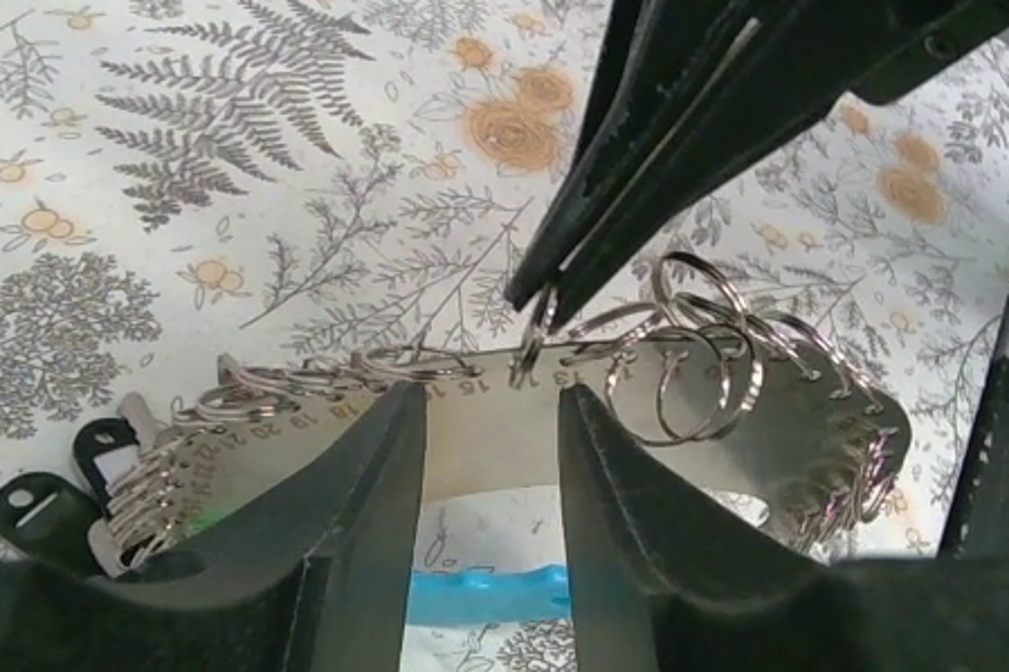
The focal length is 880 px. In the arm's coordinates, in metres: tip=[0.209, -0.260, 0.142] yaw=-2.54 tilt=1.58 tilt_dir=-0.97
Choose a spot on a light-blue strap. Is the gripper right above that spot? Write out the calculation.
Light-blue strap: at (466, 598)
Spot straight below the gripper: (359, 645)
Error right in the image: about 0.023 m
Error up in the image: about 0.006 m
Image right, in the arm's axes = (cos(yaw), sin(yaw)) = (cos(-2.54), sin(-2.54)) = (-0.824, -0.566)
Image up, in the arm's axes = (-sin(yaw), cos(yaw)) = (0.566, -0.824)
Move = error right * image right + error up * image up = 0.023 * (-0.824, -0.566) + 0.006 * (0.566, -0.824) = (-0.016, -0.018) m
Goal = tip + move = (0.209, -0.260) + (-0.016, -0.018) = (0.193, -0.278) m
Distance to move = sqrt((-0.016)^2 + (-0.018)^2) = 0.024 m
Lined up (within 0.02 m)? 0.024 >= 0.02, so no
